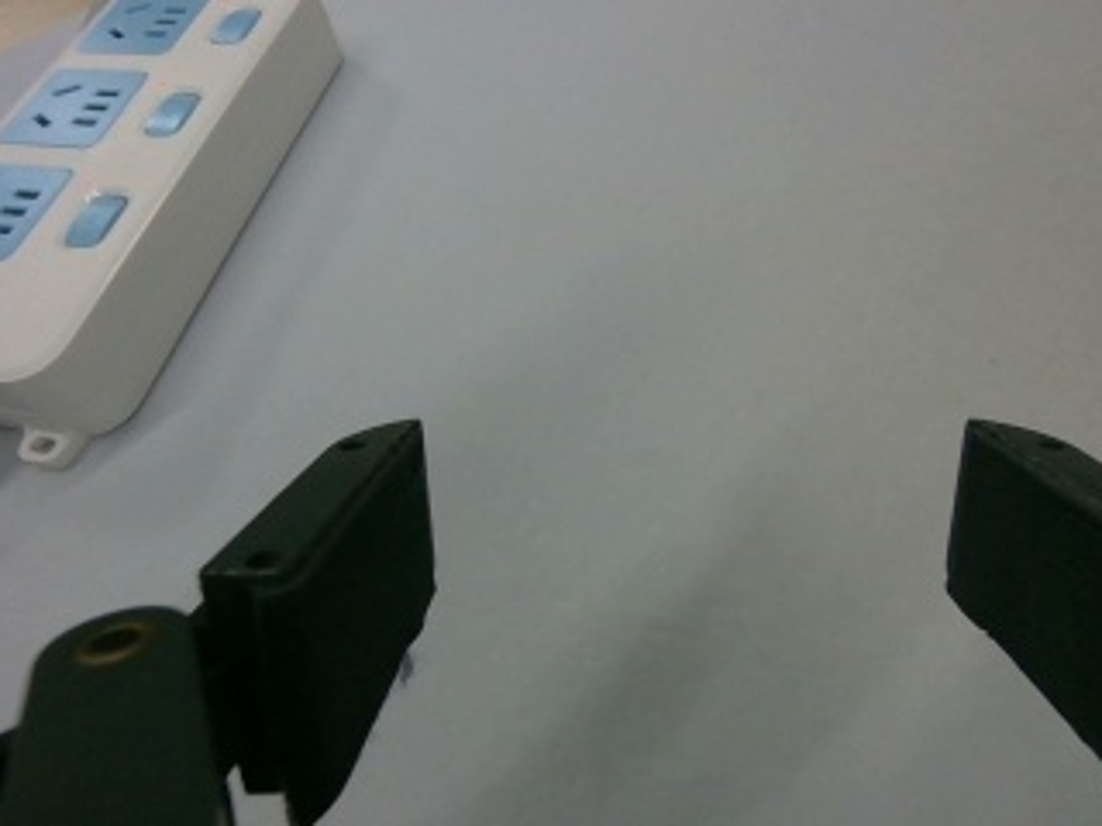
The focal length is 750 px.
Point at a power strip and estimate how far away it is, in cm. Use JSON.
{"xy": [94, 191], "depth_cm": 20.0}
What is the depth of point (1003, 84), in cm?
23.8
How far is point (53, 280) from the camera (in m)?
0.18
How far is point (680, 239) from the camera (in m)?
0.21
